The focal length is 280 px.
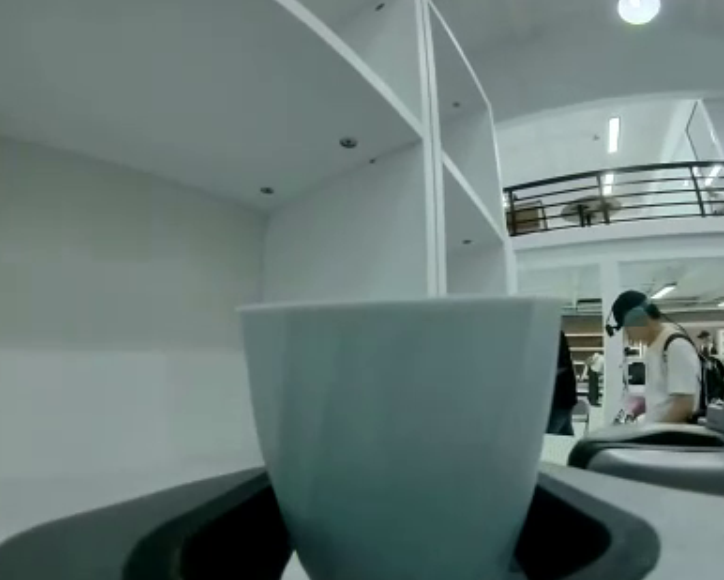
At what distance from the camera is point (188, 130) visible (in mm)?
211

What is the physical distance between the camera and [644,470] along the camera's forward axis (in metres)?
0.057

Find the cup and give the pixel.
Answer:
(402, 460)

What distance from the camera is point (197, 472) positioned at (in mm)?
262

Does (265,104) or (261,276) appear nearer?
(265,104)

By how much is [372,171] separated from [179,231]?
216 millimetres

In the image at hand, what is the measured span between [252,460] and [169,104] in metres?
0.378

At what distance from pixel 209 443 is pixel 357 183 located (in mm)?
326

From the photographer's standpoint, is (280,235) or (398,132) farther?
(280,235)

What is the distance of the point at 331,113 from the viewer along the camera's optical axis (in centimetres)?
20.5

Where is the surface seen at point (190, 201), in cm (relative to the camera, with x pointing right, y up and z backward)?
(-19.5, 10.3, -30.0)

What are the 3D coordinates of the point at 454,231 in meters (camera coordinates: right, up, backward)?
(0.141, 0.092, -0.420)

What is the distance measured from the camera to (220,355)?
313 mm

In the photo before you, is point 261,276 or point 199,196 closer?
point 199,196

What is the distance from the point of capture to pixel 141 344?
0.248m

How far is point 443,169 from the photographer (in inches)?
10.56

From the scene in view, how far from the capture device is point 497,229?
1.352 ft

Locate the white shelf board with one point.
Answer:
(17, 509)

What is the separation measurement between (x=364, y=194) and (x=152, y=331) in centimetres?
25.3
